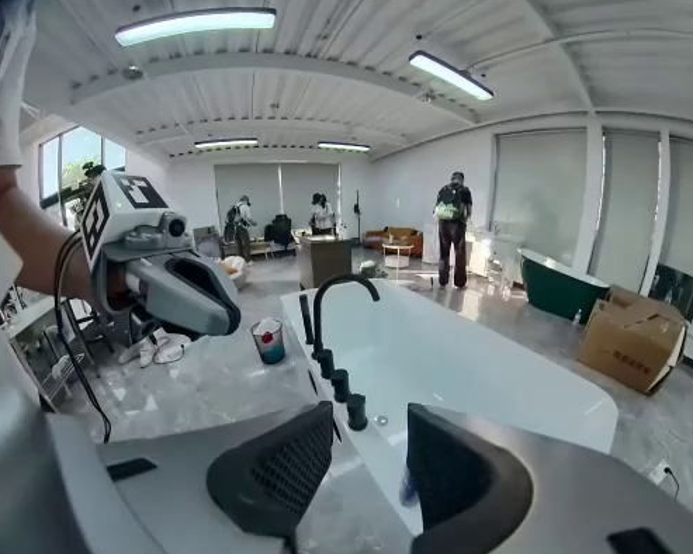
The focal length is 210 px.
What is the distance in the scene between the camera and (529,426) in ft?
1.633

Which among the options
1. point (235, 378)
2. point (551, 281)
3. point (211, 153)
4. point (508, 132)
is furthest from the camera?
point (211, 153)

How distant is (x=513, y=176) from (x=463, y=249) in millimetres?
1716

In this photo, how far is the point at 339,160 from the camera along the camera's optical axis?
5470 millimetres

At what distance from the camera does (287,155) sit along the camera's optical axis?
5.055 metres

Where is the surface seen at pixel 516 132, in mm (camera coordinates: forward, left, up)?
(2580, -2717, 2503)

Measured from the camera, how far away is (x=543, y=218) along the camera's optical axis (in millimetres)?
2507

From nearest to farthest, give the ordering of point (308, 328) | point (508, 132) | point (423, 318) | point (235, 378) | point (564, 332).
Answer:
point (308, 328)
point (423, 318)
point (235, 378)
point (564, 332)
point (508, 132)

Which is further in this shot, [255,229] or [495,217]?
[255,229]

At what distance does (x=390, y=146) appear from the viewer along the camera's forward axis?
4.991 metres

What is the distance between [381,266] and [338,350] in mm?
2951

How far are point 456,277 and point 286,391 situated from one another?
283.6cm

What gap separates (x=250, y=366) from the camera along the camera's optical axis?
1.493m

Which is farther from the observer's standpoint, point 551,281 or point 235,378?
point 551,281

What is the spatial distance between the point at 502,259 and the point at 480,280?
0.651 metres

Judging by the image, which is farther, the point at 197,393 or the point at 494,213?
the point at 494,213

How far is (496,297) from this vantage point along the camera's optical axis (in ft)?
8.592

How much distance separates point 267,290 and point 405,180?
4.225 metres

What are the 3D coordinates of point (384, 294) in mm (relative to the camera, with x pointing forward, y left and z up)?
(1476, -267, -123)

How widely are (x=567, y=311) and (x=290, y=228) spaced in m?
6.062

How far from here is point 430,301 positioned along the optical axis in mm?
1132

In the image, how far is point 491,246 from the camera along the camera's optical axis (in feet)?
9.580

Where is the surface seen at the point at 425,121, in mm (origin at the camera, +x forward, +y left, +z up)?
(3571, -1452, 3087)
